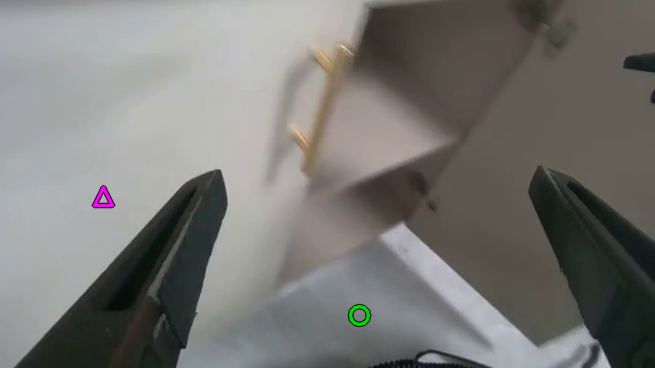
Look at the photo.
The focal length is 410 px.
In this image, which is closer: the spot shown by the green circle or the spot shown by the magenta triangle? the spot shown by the magenta triangle
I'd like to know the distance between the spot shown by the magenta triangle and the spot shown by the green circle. 72.2 cm
